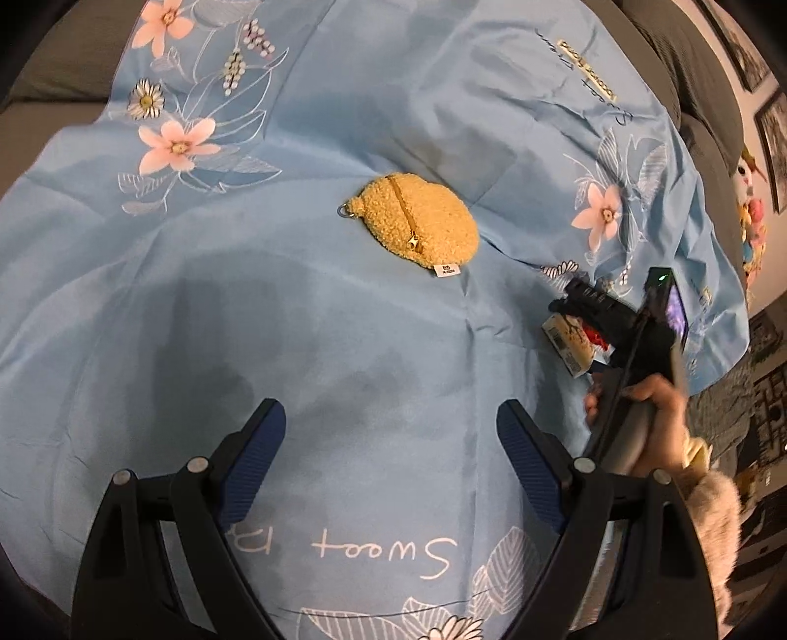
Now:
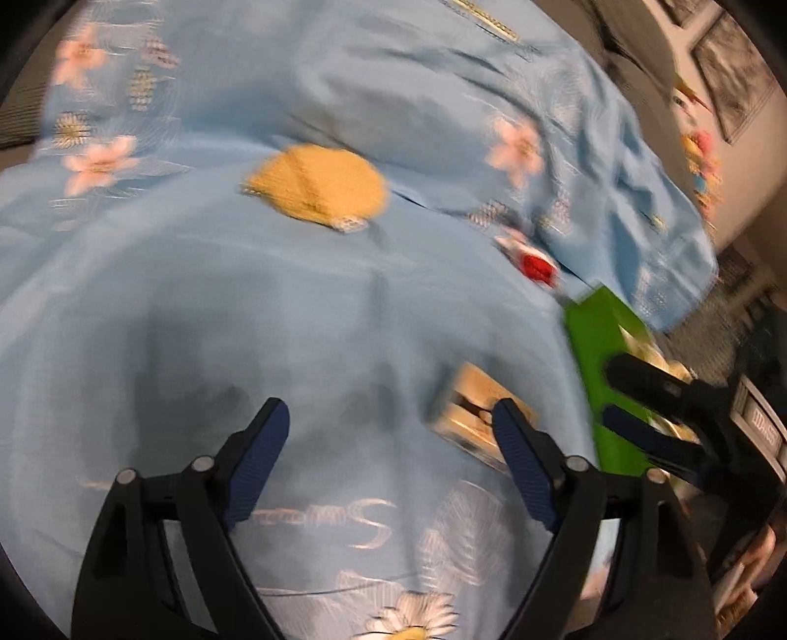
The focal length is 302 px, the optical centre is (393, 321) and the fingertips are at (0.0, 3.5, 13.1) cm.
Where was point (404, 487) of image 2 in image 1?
[469, 529]
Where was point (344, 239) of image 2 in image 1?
[438, 283]
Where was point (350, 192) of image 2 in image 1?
[447, 233]
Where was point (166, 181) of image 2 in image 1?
[251, 179]
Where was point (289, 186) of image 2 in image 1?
[389, 217]
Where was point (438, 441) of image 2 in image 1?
[502, 489]
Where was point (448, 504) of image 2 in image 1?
[499, 545]
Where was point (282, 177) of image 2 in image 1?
[382, 206]
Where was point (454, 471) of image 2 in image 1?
[512, 516]
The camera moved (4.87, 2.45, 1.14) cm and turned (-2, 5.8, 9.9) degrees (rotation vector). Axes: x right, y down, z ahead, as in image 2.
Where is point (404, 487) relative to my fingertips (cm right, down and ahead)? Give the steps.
Match in image 1: (469, 529)
Lens distortion: too large to triangulate
Estimated depth: about 16.0 cm
Right of the camera: about 0.6 cm
Down from the camera: about 9.8 cm
From the fingertips = (right, down, depth) - fingertips = (0.6, 9.8, 16.0) - (0.0, 3.5, 13.1) = (0.6, 6.3, 2.9) cm
Between the fingers? no
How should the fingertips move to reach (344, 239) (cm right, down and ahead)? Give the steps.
Match in image 1: (438, 283)
Lens distortion: small
Without the rotation = (438, 283) rotated by (2, -5.8, -9.9) degrees = (399, 268)
Disparity in x = 399 - 344 = 55 px
Pixels from centre = 399 - 393 = 6 px
Depth = (focal length * move right - pixels from centre * move ahead) / disparity = (302 * 4.87 - 6 * 1.14) / 55 = (1470.74 - 6.84) / 55 = 1463.9 / 55 = 26.6 cm
Right of the camera: about -4.5 cm
Down from the camera: about -7.5 cm
From the fingertips = (right, down, depth) - fingertips = (-4.5, -7.5, 26.6) - (0.0, 3.5, 13.1) = (-4.5, -11.0, 13.5) cm
Between the fingers? no
